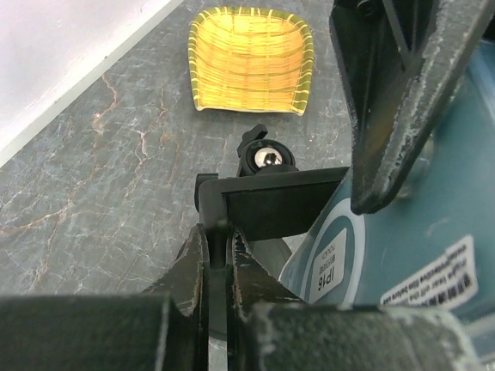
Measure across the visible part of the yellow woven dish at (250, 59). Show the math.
Real size ≈ 15.9 cm
Edges: (188, 56), (313, 63)
Size in pixels = √((313 - 188)² + (63 - 56)²) = 125 px
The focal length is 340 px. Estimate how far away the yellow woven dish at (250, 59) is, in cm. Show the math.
Distance from the camera = focal length · real size / size in pixels = 340 · 15.9 / 125 = 43.2 cm
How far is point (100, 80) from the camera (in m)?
0.448
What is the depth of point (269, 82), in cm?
43.7
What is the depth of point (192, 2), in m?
0.565
